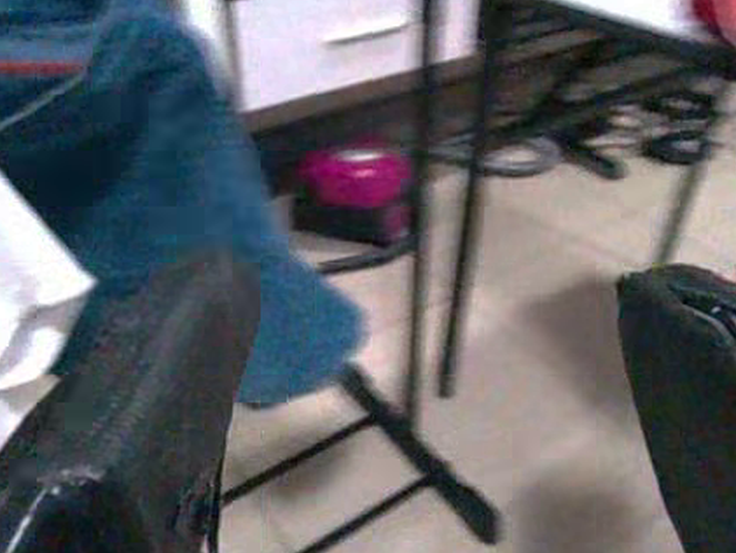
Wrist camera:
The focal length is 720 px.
(1) Check whether the distance from the camera to the spot at [69, 410] is below 30 millimetres. Write 1 for yes and 0 for no.
Solution: 0
(2) Which has the larger depth value, the spot at [486, 56] or the spot at [53, 441]?
Solution: the spot at [486, 56]
(3) Tell me the distance from the viewpoint to the spot at [707, 524]. Report lengths in millimeters.
Solution: 78 millimetres
(4) Can you tell how far the spot at [60, 510] is from the camera? Report lengths in millimeters.
Solution: 59 millimetres
(5) Where along the depth axis is the spot at [55, 494], counting from the camera? Report lengths in millimeters.
Solution: 60 millimetres
(6) is the camera less than 200 millimetres away from the spot at [144, 342]
Write 1 for yes and 0 for no.
Solution: 1
